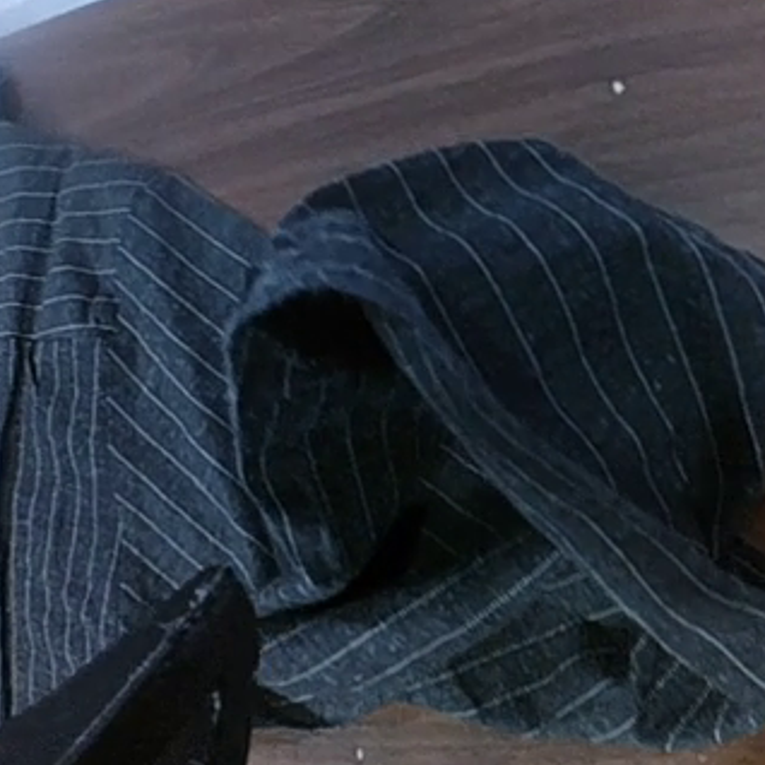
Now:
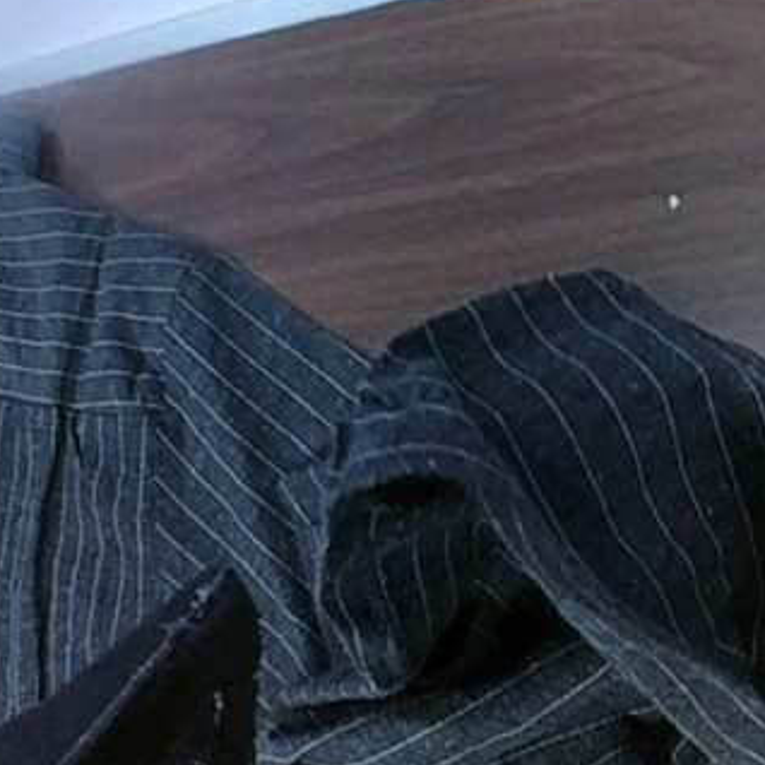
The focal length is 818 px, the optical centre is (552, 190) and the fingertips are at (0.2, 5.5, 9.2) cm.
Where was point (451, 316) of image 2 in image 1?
[372, 173]
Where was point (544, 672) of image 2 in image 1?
[490, 566]
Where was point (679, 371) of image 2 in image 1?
[613, 229]
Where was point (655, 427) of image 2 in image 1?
[589, 286]
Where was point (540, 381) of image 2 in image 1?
[464, 236]
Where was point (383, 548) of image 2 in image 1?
[307, 419]
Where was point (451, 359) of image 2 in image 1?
[372, 216]
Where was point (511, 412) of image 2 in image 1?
[433, 266]
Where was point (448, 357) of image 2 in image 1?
[369, 213]
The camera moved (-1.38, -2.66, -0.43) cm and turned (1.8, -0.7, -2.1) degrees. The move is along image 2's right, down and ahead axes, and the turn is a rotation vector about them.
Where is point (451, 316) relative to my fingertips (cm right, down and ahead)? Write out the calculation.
Match in image 1: (372, 173)
Lens distortion: small
Without the rotation = (372, 173) rotated by (-1.8, 0.7, 2.1) degrees = (383, 192)
Shift in y = 192 - 316 = -124 px
Pixels from centre = 192 - 190 = 2 px
Depth = (focal length × move down - pixels from centre × move ahead) / shift = (818 × (-2.66) - 2 × (-0.43)) / (-124) = (-2175.88 - (-0.86)) / (-124) = -2175.02 / (-124) = 17.5 cm
Right of the camera = (x - centre x) × depth / focal length = (451 - 552) × 17.5 / 818 = -2.2 cm
Down from the camera = (y - centre y) × depth / focal length = (316 - 190) × 17.5 / 818 = 2.7 cm
From the fingertips = (right, down, depth) - fingertips = (-2.2, 2.7, 17.5) - (0.2, 5.5, 9.2) = (-2.4, -2.8, 8.3) cm
Would closing now pinch that exact spot? no
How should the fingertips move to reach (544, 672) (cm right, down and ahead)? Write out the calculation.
Match in image 1: (490, 566)
Lens distortion: too large to triangulate
Depth ≈ 17.6 cm
Right of the camera ≈ -0.2 cm
Down from the camera ≈ 11.8 cm
From the fingertips = (right, down, depth) - fingertips = (-0.2, 11.8, 17.6) - (0.2, 5.5, 9.2) = (-0.4, 6.3, 8.4) cm
Would closing now pinch that exact spot? no
